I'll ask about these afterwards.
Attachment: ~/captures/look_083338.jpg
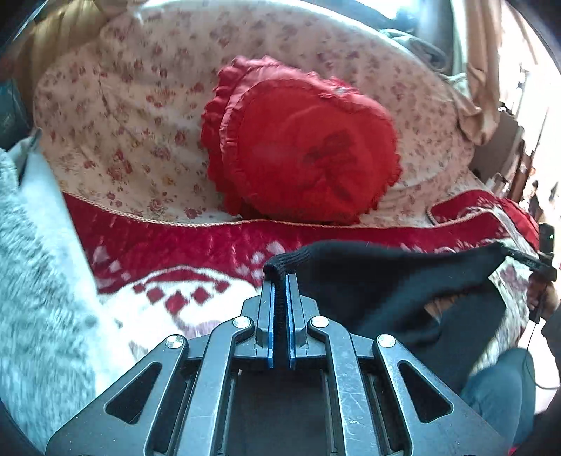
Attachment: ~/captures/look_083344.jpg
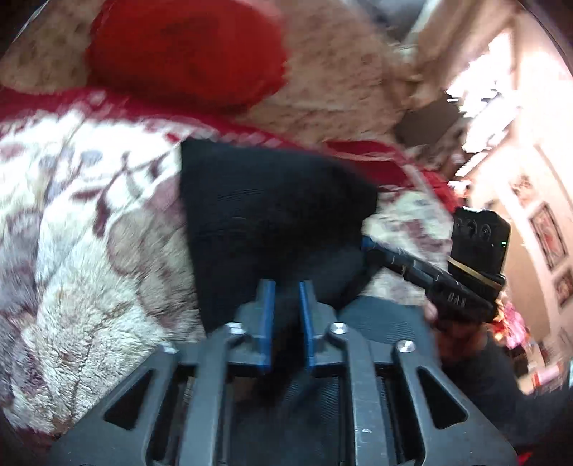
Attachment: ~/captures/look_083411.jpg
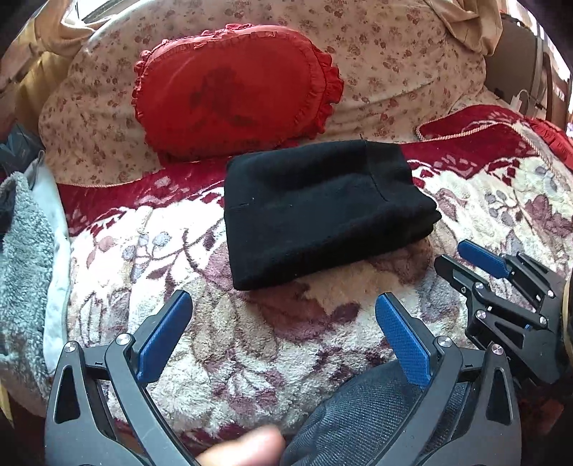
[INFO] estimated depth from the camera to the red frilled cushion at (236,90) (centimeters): 31.7
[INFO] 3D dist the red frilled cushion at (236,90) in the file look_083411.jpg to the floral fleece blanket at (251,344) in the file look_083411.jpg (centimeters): 37.6
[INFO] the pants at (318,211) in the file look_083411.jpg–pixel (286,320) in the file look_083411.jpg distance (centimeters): 9.6
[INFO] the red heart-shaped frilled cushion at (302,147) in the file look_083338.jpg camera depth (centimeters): 31.9
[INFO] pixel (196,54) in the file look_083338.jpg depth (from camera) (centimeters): 32.4
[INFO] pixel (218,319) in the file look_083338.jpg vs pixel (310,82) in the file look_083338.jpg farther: pixel (310,82) in the file look_083338.jpg
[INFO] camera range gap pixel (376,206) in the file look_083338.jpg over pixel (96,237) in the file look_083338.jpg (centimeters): 25.6
